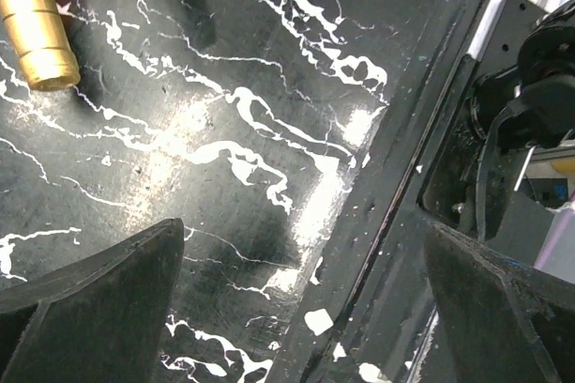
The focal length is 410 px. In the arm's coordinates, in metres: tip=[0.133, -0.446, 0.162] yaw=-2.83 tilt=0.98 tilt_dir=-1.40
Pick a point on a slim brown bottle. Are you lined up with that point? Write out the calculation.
Slim brown bottle: at (24, 16)
Where the gripper would land if it went straight down: (264, 224)
Offset right in the picture ≈ -0.138 m
Offset up in the picture ≈ 0.114 m
Picture right, in the arm's axes = (cos(yaw), sin(yaw)) = (cos(-2.83), sin(-2.83)) = (-0.952, -0.307)
Picture up, in the arm's axes = (-sin(yaw), cos(yaw)) = (0.307, -0.952)
Move = offset right · picture right + offset up · picture up = -0.138 · (-0.952, -0.307) + 0.114 · (0.307, -0.952) = (0.166, -0.066) m
Goal = tip + move = (0.133, -0.446) + (0.166, -0.066) = (0.299, -0.512) m
Length of the move = √(0.166² + (-0.066)²) = 0.179 m
Lined up (within 0.02 m)? 0.179 ≥ 0.02, so no
